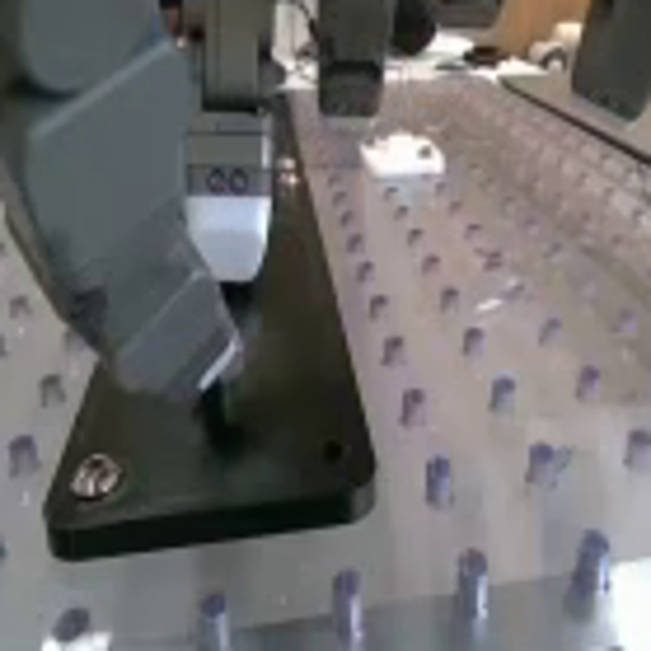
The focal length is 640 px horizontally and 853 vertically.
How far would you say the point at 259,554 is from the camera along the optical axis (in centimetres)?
13.6

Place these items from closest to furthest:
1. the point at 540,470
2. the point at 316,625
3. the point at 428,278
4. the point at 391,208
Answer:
the point at 316,625 < the point at 540,470 < the point at 428,278 < the point at 391,208

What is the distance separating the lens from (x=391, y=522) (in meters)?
0.141

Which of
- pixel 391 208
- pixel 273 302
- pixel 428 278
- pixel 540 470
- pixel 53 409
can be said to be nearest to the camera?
pixel 540 470

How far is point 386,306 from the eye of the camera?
0.214 metres

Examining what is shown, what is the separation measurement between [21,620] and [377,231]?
0.593ft

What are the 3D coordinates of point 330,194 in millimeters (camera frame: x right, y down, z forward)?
(2, -49, 315)

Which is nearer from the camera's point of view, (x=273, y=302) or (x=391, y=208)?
(x=273, y=302)

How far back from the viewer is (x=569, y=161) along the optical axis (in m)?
0.343

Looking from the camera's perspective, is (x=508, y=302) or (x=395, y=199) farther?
(x=395, y=199)

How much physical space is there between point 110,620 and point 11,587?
0.023 meters

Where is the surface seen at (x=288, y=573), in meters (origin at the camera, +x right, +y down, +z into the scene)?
(-0.007, 0.037, 0.132)

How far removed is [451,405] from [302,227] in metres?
0.105

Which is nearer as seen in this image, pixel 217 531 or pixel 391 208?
pixel 217 531

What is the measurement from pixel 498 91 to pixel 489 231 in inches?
10.56

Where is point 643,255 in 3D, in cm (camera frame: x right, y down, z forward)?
(12.2, -2.0, 24.1)

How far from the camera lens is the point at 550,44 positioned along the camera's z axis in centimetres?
261.7

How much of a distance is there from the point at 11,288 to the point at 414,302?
0.150 m

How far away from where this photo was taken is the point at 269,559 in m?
0.135

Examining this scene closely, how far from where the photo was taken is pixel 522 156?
35.0cm

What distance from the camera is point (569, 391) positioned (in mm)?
175

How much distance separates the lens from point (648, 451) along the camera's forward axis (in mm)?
152

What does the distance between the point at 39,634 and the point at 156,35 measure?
0.092 m
